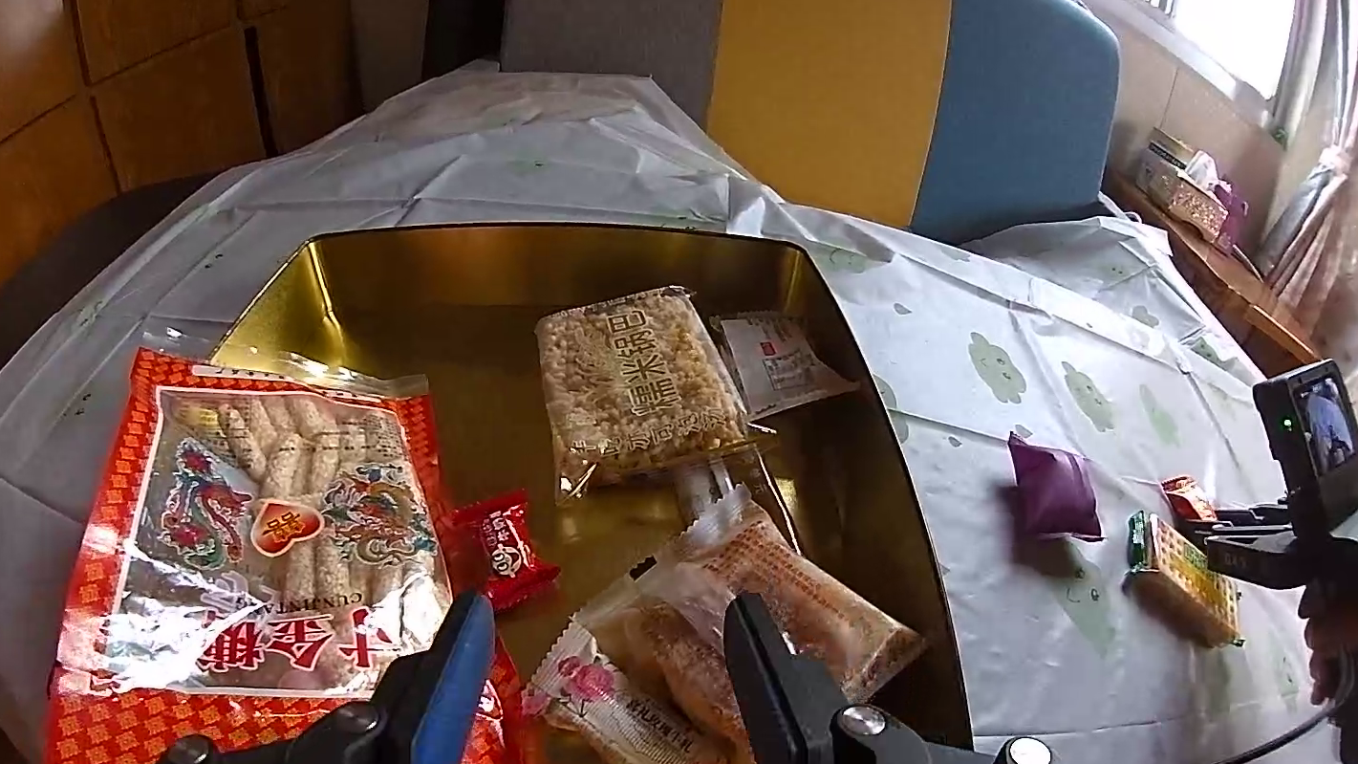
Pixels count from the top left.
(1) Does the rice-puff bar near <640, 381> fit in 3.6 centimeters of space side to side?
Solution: No.
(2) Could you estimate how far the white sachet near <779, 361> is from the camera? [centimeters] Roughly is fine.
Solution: 25 centimeters.
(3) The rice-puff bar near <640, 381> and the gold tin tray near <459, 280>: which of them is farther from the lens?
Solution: The gold tin tray.
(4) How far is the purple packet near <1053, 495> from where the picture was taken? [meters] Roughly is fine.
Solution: 0.22 meters.
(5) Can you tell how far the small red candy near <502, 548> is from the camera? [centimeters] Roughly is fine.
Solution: 20 centimeters.
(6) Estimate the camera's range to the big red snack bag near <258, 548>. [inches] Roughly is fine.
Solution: 7 inches.
